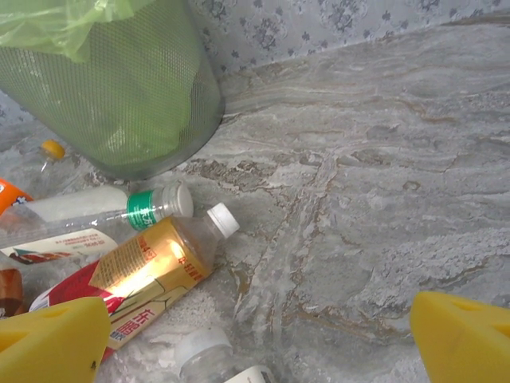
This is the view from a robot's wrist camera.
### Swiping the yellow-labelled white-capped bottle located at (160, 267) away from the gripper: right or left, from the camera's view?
Left.

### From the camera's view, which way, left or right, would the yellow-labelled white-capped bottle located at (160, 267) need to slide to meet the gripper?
Right.

